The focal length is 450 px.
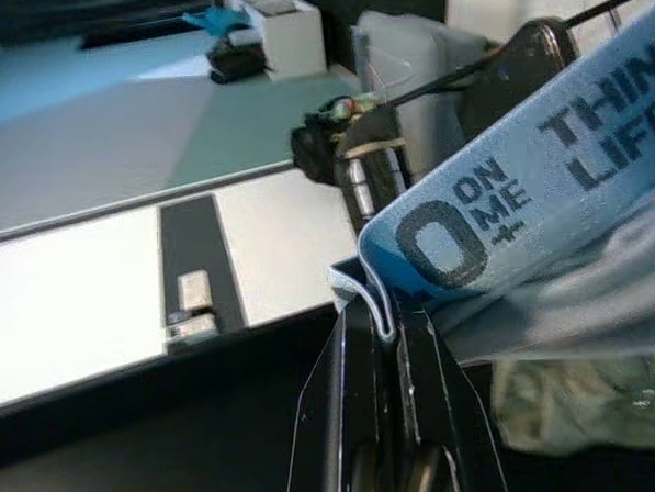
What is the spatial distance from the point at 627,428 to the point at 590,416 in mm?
99

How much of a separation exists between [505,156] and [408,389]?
0.064 metres

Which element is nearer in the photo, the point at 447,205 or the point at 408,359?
the point at 408,359

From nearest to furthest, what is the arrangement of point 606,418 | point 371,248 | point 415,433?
point 415,433
point 371,248
point 606,418

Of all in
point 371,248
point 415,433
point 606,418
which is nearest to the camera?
point 415,433

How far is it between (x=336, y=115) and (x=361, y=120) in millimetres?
444

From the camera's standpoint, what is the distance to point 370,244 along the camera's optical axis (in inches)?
4.12

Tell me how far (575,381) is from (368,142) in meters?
0.659

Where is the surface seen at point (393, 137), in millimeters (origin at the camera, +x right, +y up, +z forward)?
(152, 250, 1025)

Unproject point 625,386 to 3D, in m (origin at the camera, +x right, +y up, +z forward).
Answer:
(0.557, -0.261, 0.808)

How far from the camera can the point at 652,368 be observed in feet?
2.607

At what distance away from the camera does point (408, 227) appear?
0.358 ft

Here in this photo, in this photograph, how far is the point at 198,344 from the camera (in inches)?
44.70

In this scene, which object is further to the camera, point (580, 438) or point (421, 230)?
point (580, 438)

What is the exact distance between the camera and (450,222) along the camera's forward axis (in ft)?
0.363

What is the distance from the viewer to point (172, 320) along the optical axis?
1.216 meters

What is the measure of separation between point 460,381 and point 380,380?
0.014m

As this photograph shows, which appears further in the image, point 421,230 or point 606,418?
point 606,418

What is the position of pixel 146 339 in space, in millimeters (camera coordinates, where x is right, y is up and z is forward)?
(-475, -247, 1173)

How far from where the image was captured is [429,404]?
70 millimetres

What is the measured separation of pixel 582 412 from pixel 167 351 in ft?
3.093

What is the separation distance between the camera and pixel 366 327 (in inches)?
3.43

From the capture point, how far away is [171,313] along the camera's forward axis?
1.238 m
